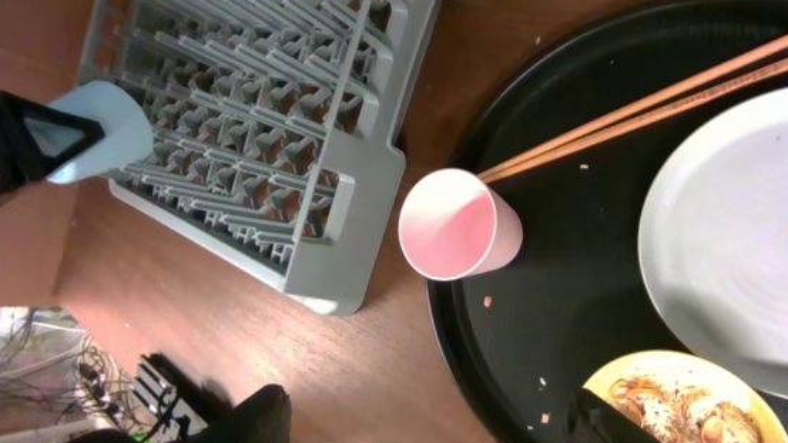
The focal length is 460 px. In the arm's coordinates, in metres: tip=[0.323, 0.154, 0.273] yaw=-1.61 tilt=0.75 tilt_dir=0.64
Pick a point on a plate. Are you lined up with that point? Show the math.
Plate: at (761, 220)
Where the gripper would land if it went straight down: (620, 331)
Offset right in the picture ~ 0.089 m
Offset up in the picture ~ 0.075 m
Picture right, in the arm's axes = (cos(yaw), sin(yaw)) = (cos(-1.61), sin(-1.61)) = (-0.039, -0.999)
Picture up, in the arm's axes = (-sin(yaw), cos(yaw)) = (0.999, -0.039)
Move = offset right * picture right + offset up * picture up = 0.089 * (-0.039, -0.999) + 0.075 * (0.999, -0.039) = (0.071, -0.092) m
Goal = tip + move = (0.323, 0.154) + (0.071, -0.092) = (0.394, 0.062) m
Distance to move = sqrt(0.071**2 + (-0.092)**2) = 0.116 m
Lined up (within 0.02 m)? 0.116 >= 0.02, so no
